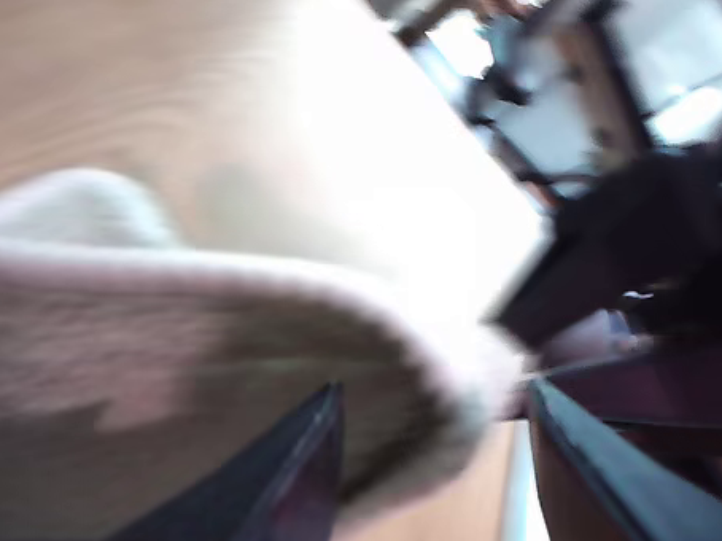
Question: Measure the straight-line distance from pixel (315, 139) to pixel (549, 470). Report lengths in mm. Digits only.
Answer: 398

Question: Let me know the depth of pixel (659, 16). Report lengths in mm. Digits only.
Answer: 1315

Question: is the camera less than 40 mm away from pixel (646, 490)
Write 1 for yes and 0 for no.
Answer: 0

